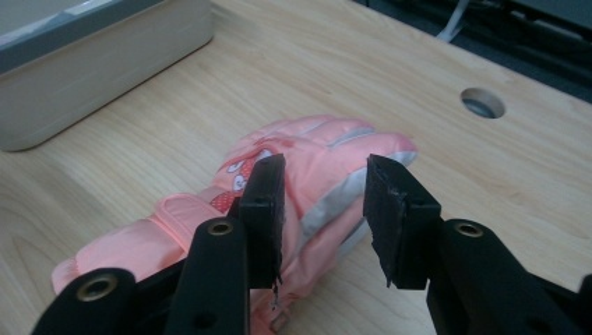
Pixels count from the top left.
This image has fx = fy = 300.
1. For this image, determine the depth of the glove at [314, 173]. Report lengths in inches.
about 6.0 inches
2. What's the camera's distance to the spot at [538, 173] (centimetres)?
about 29.0 centimetres
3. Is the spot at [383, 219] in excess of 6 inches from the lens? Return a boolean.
false
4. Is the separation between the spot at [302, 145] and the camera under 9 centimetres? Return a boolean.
false
